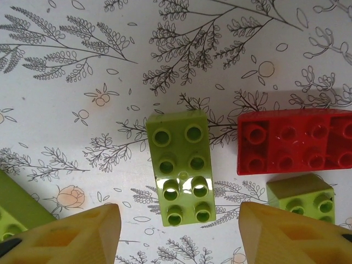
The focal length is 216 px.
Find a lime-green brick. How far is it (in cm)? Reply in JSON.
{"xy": [181, 167], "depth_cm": 11.5}
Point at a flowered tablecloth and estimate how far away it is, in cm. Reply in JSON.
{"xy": [66, 110], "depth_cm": 12.6}
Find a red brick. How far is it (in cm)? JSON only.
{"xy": [294, 142], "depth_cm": 11.1}
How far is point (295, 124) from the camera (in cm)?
10.9
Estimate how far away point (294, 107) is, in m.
0.127
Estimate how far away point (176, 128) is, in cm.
10.9
